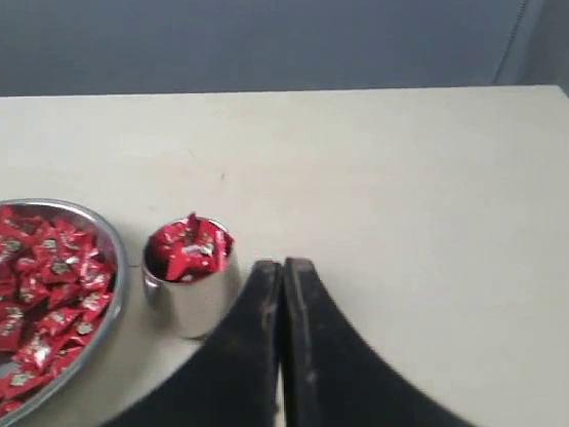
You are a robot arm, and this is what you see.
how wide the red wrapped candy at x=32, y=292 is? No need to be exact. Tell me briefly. Probably around 21 mm.
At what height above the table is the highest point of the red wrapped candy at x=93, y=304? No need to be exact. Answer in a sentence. It reaches 28 mm.
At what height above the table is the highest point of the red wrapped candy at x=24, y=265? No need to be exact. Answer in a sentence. Its top is 31 mm up.
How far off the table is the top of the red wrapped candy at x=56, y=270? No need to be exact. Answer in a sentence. Its top is 34 mm up.
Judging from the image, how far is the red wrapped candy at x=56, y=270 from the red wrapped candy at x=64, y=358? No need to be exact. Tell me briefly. Around 78 mm.
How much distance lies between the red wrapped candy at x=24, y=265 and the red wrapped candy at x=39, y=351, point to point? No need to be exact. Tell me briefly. Looks like 92 mm.
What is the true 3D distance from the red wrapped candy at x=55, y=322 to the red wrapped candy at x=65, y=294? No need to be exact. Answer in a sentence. I get 28 mm.
